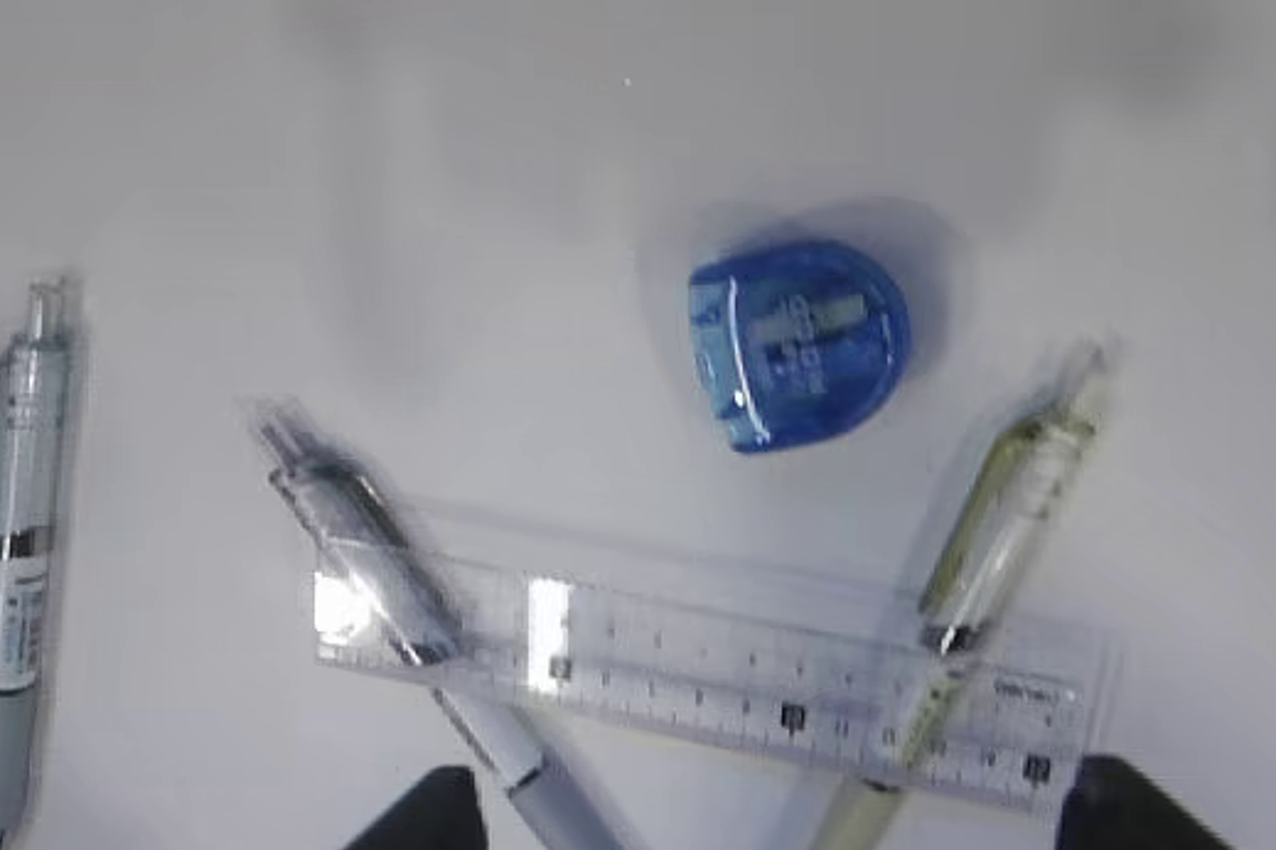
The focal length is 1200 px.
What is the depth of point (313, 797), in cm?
29.1
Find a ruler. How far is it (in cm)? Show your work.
Position in the image: (778, 689)
Edges: (316, 612), (1092, 723)
Span in the image = sqrt((1092 - 316)^2 + (723 - 612)^2) = 784 px
Actual span: about 17.1 cm
Distance from the camera = focal length * actual span / span in the image = 1200 * 17.1 / 784 = 26.2 cm
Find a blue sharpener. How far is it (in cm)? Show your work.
Position in the image: (800, 325)
Edges: (699, 368), (904, 316)
Span in the image = sqrt((904 - 699)^2 + (368 - 316)^2) = 211 px
Actual span: about 4.0 cm
Distance from the camera = focal length * actual span / span in the image = 1200 * 4.0 / 211 = 22.7 cm
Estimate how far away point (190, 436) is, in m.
0.27
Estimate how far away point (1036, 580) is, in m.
0.24
